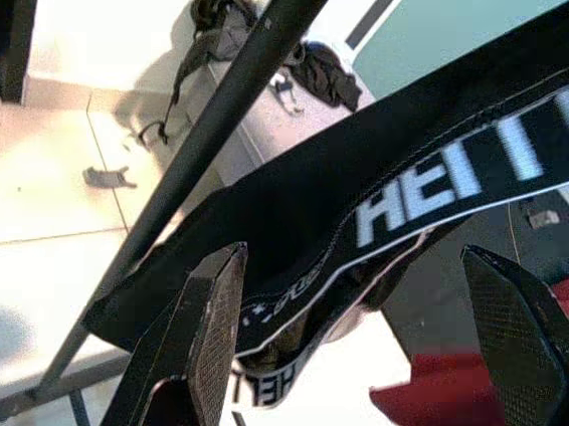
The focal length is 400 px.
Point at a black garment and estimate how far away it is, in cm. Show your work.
Pixel: (319, 72)
Edges: (304, 57), (357, 103)
Size in the image = √((357 - 304)² + (103 - 57)²) = 70 px
Actual size ≈ 16.5 cm
Depth = focal length × actual size / size in the image = 400 × 16.5 / 70 = 94.3 cm
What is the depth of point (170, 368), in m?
0.066
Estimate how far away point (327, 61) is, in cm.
91.7
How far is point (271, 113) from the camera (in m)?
0.782
